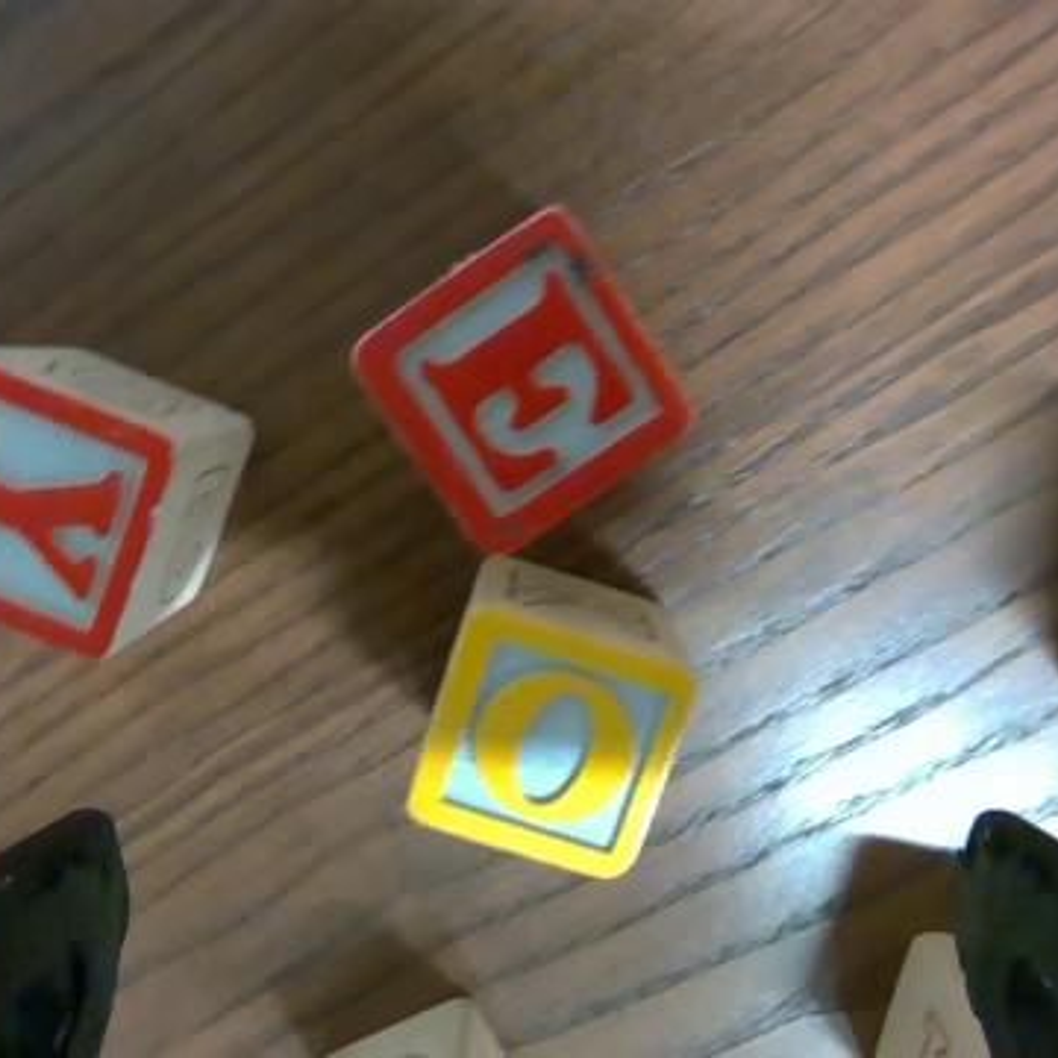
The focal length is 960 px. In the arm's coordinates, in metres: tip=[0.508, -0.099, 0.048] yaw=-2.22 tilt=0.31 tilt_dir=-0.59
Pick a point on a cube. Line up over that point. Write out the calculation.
Cube: at (565, 700)
Where the gripper would land: (525, 777)
Error right in the picture ≈ 0.005 m
Error up in the picture ≈ 0.010 m
Picture right, in the arm's axes = (cos(yaw), sin(yaw)) = (cos(-2.22), sin(-2.22)) = (-0.605, -0.797)
Picture up, in the arm's axes = (-sin(yaw), cos(yaw)) = (0.797, -0.605)
Move = error right × picture right + error up × picture up = 0.005 × (-0.605, -0.797) + 0.010 × (0.797, -0.605) = (0.005, -0.010) m
New position = tip + move = (0.508, -0.099) + (0.005, -0.010) = (0.513, -0.109) m
Distance to move = √(0.005² + (-0.010)²) = 0.011 m
Lined up to begin with (within 0.02 m)? 0.011 < 0.02, so yes
